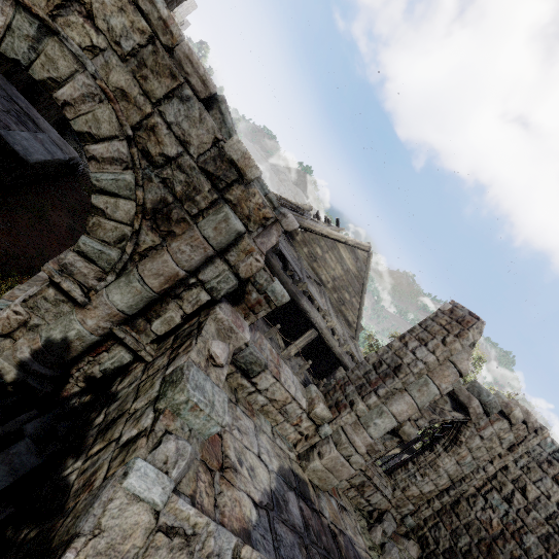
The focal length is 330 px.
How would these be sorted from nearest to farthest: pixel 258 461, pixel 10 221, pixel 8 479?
1. pixel 8 479
2. pixel 258 461
3. pixel 10 221

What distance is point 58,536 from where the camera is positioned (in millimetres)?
2007

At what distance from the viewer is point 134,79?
4.02m

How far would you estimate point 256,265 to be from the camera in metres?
4.91

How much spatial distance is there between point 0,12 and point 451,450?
12371mm

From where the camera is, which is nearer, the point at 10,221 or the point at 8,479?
the point at 8,479

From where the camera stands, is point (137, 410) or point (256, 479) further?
point (256, 479)

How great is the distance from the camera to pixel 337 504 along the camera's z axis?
784 cm

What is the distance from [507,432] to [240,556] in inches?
413

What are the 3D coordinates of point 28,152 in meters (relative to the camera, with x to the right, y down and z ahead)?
(-5.51, -2.76, 7.80)

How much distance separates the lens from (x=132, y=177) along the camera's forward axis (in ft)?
14.1

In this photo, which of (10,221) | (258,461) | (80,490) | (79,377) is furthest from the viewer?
(10,221)

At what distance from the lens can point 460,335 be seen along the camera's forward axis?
7431 millimetres

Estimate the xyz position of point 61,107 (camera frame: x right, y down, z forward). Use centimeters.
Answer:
(-242, -191, 396)

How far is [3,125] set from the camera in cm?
780

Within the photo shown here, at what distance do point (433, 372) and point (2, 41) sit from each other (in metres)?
8.78

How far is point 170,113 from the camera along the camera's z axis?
4193 mm

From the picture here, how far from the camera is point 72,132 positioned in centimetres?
1702

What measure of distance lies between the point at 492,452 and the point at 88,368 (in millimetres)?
11250

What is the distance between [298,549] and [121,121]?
21.2 feet

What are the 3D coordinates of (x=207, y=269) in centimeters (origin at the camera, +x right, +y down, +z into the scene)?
(-104, -14, 491)

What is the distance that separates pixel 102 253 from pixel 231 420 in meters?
3.47

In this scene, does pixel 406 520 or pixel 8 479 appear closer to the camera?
pixel 8 479
